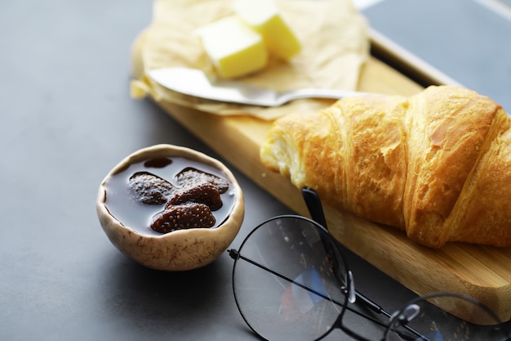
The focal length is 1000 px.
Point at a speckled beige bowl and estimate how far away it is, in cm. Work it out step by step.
Pixel: (179, 240)
Edge pixels: (96, 208), (237, 233)
Size in pixels = √((237 - 96)² + (233 - 208)²) = 143 px
Physical size ≈ 6.2 cm
Depth = focal length · physical size / size in pixels = 1000 · 6.2 / 143 = 43.4 cm
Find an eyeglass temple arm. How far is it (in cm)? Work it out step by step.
Pixel: (322, 221)
Edge pixels: (303, 188), (386, 316)
Size in pixels = √((386 - 303)² + (316 - 188)²) = 153 px
Physical size ≈ 7.1 cm
Depth = focal length · physical size / size in pixels = 1000 · 7.1 / 153 = 46.4 cm
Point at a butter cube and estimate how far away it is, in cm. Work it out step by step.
Pixel: (233, 47)
Edge pixels: (202, 27), (264, 67)
Size in pixels = √((264 - 202)² + (67 - 27)²) = 74 px
Physical size ≈ 4.0 cm
Depth = focal length · physical size / size in pixels = 1000 · 4.0 / 74 = 54.1 cm
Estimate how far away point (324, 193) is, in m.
0.467
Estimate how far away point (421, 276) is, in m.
0.451
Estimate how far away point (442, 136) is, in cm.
44.5
